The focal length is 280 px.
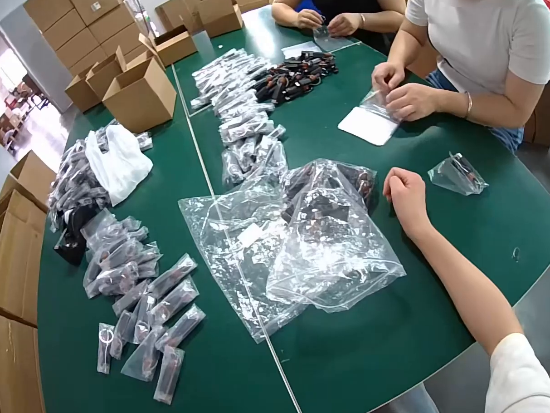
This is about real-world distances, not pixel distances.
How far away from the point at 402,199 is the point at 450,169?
15.5 centimetres

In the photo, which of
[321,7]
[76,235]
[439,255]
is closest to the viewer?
[439,255]

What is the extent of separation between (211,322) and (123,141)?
502 mm

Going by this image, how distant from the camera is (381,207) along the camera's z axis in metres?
0.45

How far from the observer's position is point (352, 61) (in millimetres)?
712

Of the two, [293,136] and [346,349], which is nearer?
[346,349]

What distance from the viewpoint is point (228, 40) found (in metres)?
1.05

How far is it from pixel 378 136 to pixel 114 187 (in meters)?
0.62

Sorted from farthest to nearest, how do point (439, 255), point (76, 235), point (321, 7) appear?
point (321, 7), point (76, 235), point (439, 255)

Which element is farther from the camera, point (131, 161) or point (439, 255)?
point (131, 161)

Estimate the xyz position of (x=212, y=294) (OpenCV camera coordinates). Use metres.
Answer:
(-0.101, 0.143, 0.429)

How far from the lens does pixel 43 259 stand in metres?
0.59

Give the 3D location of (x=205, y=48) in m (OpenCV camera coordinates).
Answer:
(-0.293, -0.686, 1.036)

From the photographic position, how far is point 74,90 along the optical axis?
0.95m

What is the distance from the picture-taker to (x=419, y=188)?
375 mm

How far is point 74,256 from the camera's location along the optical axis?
1.818 ft

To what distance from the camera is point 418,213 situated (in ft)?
1.19

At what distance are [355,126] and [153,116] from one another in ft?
1.83

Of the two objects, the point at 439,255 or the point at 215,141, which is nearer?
the point at 439,255

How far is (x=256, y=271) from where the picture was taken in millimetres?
442

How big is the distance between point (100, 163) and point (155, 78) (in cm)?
29.8

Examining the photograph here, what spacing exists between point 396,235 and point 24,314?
1.58m

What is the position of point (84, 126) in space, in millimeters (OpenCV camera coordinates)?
(-872, -377, 1025)
